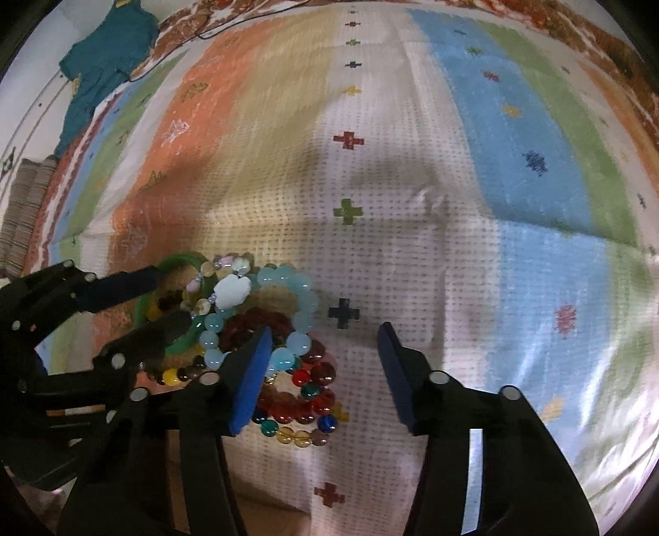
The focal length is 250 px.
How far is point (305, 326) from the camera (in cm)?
12.8
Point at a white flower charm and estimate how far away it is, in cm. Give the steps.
Pixel: (232, 291)
Opposite edges: (231, 273), (234, 306)
Apparent size = sqrt((234 - 231)^2 + (306 - 273)^2) = 33 px
Physical size: about 1.8 cm
Depth = focal length * physical size / apparent size = 250 * 1.8 / 33 = 13.6 cm
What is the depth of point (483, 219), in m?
0.12
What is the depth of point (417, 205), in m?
0.13
